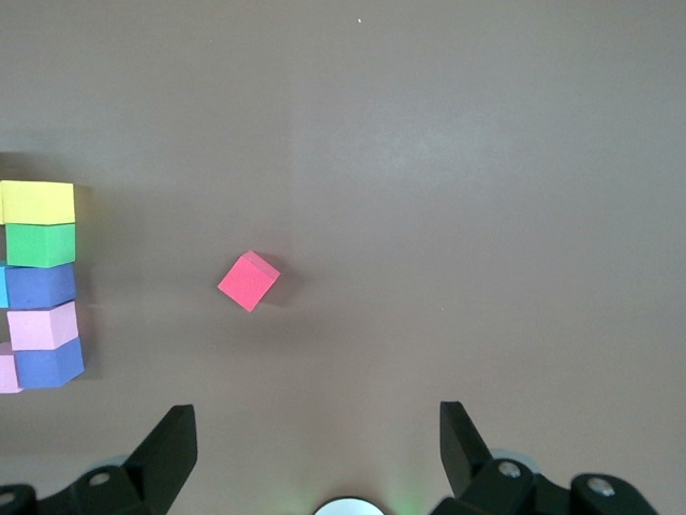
The breadth of the pink block located at [249, 279] is about 5.8 cm.
To grasp the purple block located at [34, 289], the gripper must open about 5.7 cm.
